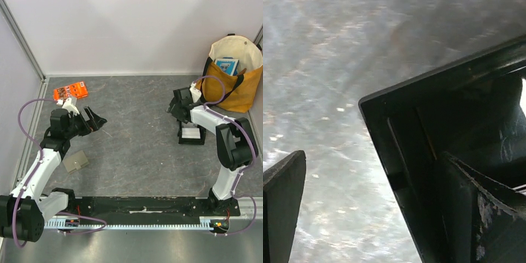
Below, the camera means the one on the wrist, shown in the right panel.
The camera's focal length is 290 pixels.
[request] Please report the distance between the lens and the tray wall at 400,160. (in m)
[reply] 0.127 m.
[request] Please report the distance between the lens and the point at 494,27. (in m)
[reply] 0.165 m.
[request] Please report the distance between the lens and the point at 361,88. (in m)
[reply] 0.190 m.
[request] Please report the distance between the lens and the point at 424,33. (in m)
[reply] 0.173 m.
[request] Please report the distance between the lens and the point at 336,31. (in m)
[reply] 0.184 m.
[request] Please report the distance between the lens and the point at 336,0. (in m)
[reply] 0.179 m.
